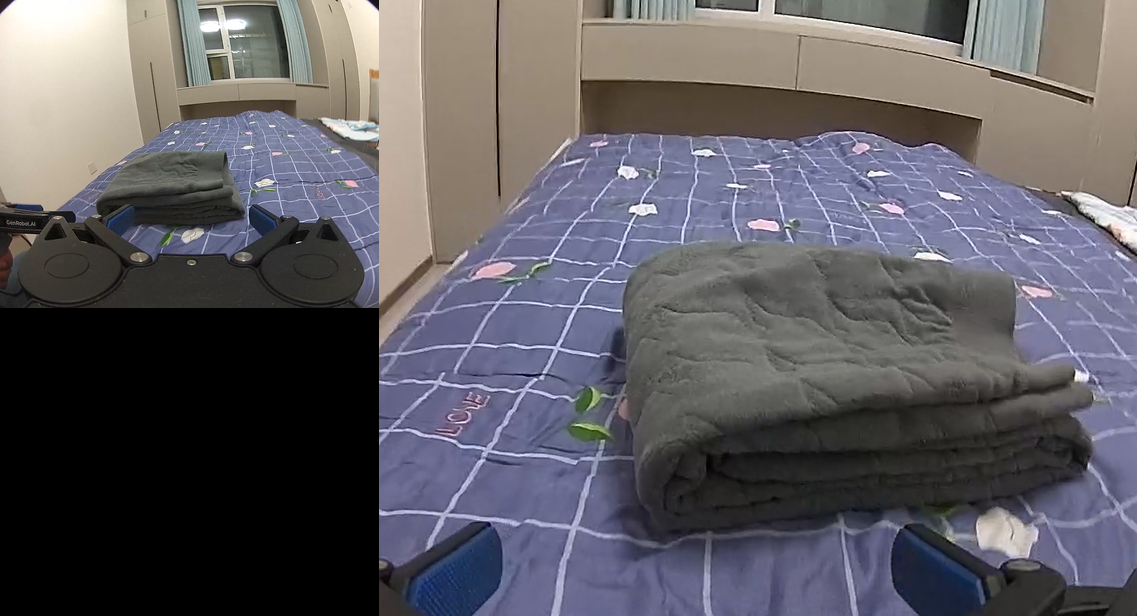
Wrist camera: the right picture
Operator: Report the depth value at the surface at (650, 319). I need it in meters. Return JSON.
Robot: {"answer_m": 0.334}
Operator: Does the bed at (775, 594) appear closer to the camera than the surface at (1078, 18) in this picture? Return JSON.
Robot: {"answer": true}
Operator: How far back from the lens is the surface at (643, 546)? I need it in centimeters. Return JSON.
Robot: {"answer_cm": 26.2}
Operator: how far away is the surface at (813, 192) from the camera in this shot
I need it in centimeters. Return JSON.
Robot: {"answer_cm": 100.4}
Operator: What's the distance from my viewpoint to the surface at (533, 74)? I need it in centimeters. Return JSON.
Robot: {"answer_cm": 172.3}
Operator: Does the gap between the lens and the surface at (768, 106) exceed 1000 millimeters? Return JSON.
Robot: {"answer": true}
